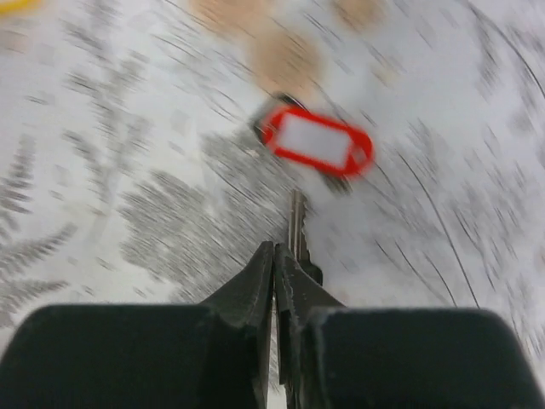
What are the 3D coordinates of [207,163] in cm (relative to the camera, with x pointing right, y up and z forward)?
(-3.0, 2.0, 14.7)

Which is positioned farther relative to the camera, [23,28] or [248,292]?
[23,28]

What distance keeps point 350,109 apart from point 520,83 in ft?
0.245

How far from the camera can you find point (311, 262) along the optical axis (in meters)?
0.156

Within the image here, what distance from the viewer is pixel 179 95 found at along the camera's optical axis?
0.467 feet

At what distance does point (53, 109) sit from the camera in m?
0.143

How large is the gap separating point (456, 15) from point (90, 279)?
199 millimetres

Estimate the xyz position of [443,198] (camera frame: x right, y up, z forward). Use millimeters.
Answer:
(76, 5, 150)

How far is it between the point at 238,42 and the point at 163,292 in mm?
117

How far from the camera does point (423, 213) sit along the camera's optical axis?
152 millimetres

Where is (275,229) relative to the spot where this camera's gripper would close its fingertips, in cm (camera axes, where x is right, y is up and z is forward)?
(0.1, 0.9, 0.3)

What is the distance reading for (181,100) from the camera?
0.143 m

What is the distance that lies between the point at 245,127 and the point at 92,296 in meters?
0.107

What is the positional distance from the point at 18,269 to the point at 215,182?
10.2 cm

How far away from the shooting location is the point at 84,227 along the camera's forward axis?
0.151m

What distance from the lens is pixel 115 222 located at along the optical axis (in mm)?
151

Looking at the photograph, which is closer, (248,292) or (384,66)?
(248,292)

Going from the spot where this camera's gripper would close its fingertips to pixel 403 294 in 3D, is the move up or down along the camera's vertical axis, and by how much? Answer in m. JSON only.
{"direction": "down", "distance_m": 0.022}

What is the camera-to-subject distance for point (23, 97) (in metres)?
0.142

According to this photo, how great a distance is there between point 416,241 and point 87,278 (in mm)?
155

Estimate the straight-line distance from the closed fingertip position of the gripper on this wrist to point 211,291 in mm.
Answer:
37

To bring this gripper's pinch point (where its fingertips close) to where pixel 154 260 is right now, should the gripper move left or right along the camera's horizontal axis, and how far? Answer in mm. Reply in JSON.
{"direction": "left", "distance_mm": 55}

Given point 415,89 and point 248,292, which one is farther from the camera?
point 415,89

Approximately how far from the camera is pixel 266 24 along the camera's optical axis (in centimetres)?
13.8

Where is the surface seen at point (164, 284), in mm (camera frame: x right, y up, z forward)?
(-52, -36, 156)
